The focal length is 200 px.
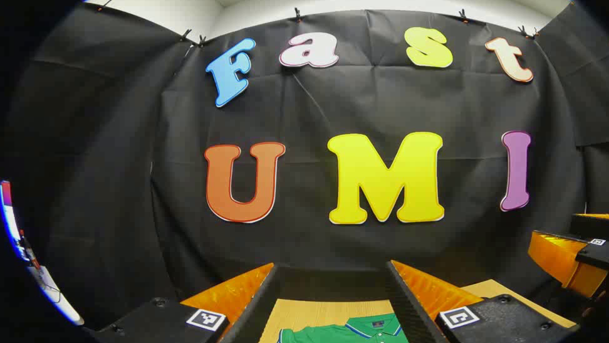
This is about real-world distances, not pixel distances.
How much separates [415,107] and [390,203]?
0.323m

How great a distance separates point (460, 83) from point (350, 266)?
2.448 ft

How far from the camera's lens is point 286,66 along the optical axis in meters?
0.593

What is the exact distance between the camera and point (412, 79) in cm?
49.6

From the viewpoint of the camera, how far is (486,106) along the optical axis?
40.9cm

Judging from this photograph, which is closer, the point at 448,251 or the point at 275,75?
the point at 448,251

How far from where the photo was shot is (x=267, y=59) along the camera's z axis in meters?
0.608

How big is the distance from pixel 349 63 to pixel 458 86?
1.224 feet

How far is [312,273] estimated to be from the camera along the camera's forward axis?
526 millimetres

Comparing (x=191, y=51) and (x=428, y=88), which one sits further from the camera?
(x=191, y=51)

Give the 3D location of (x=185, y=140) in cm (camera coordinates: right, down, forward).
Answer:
(-43.2, -12.4, 62.2)

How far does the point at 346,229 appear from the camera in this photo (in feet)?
1.684

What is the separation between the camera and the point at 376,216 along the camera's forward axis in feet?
1.622

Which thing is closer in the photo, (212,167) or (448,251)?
(448,251)

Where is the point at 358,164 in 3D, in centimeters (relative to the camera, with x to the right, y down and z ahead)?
(14.1, -2.1, 51.5)

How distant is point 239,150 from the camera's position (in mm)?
594

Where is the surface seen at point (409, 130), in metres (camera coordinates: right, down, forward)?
(0.285, -0.130, 0.486)

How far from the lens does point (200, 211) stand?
59.8 centimetres

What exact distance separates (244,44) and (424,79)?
0.668 meters

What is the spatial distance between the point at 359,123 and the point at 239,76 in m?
0.463

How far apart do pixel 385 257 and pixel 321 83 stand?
617 mm
